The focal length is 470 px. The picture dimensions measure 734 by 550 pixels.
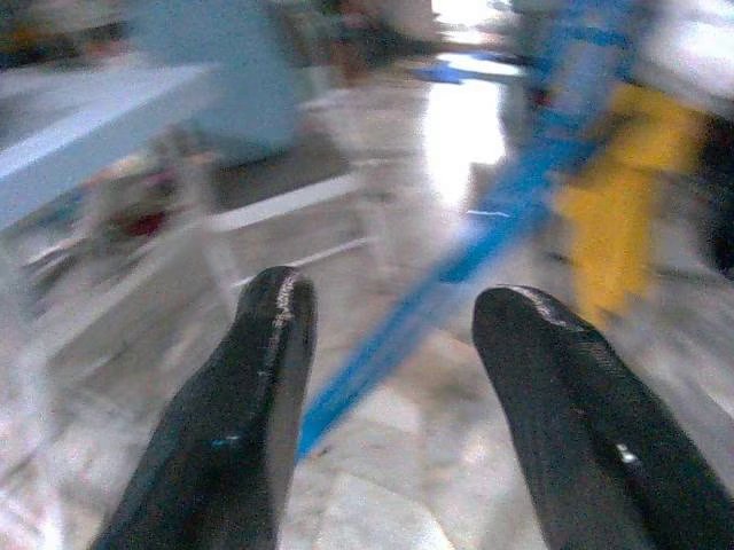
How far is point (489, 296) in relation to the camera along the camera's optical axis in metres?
0.100

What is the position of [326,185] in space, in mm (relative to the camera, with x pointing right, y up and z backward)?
(-93, 198, -1010)

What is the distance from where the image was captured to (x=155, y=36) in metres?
0.980

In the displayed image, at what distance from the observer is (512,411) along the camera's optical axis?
0.087 m

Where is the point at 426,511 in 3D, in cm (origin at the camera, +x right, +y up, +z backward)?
(10.4, -42.9, -83.8)

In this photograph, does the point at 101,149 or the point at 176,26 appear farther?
the point at 176,26

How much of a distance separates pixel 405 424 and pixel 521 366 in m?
0.936

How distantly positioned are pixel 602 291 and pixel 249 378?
960mm

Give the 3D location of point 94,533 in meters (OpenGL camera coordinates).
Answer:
(-0.507, -0.477, -0.855)

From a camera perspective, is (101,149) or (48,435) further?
(48,435)

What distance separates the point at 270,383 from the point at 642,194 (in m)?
0.906

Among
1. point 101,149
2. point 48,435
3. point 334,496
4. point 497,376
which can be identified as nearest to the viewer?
point 497,376

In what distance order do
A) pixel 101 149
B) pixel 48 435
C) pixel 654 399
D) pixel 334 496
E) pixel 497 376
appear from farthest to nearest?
pixel 334 496 > pixel 48 435 > pixel 101 149 > pixel 497 376 > pixel 654 399

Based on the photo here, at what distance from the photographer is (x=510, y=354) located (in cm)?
8.9

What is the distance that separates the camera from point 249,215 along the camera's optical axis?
975mm

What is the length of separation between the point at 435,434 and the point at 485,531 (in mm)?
199

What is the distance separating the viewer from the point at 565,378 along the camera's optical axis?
0.068m

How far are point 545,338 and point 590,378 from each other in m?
0.012

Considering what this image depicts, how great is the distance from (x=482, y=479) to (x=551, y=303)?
891mm

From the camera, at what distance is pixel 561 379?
6.9 centimetres

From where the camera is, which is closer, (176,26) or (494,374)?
(494,374)

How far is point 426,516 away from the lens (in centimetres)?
83.2

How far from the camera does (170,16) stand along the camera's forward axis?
989mm
